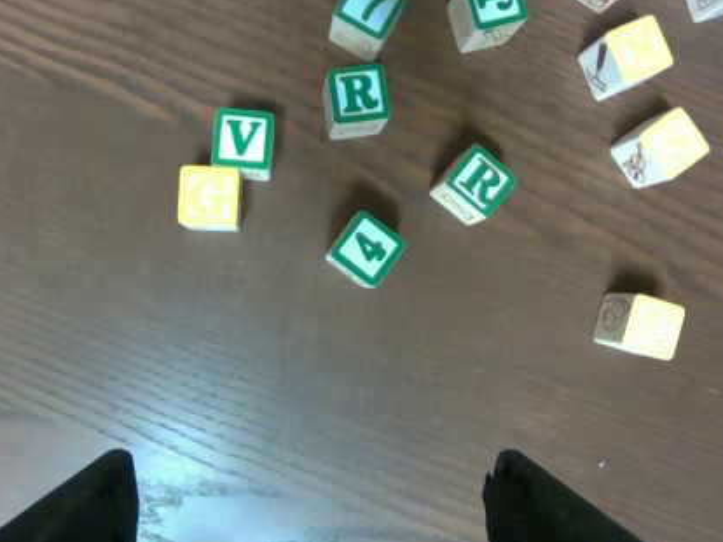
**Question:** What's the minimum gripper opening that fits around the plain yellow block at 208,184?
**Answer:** It measures about 31 millimetres.

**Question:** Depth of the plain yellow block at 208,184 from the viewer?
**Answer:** The depth is 291 millimetres.

